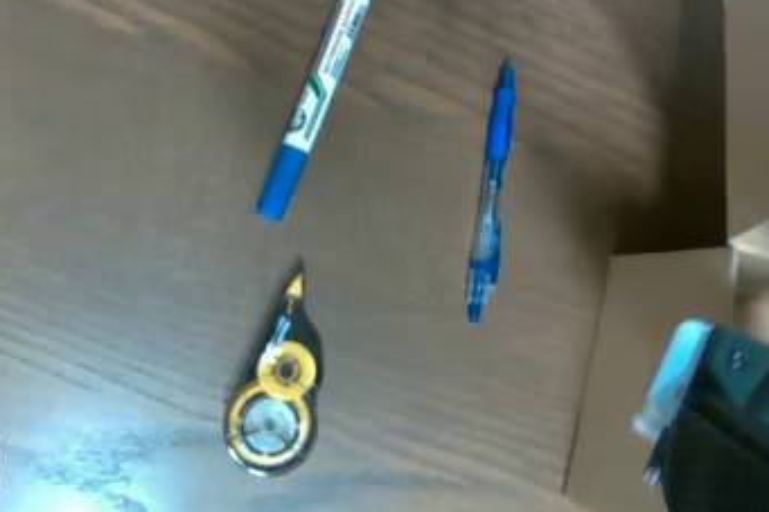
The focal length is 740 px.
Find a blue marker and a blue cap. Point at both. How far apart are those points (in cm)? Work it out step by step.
Blue marker: at (341, 37), depth: about 39.3 cm
Blue cap: at (289, 161), depth: about 38.1 cm
Gap in the image plane: about 7.2 cm
Depth gap = 39.3 - 38.1 = 1.2 cm
Total distance = sqrt(gap in the image plane^2 + depth gap^2) = sqrt(7.2^2 + 1.2^2) = 7.3 cm
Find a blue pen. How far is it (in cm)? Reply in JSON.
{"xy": [485, 260], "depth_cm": 39.8}
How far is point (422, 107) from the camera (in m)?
0.407
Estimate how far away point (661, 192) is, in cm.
42.1
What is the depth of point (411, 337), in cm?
38.8
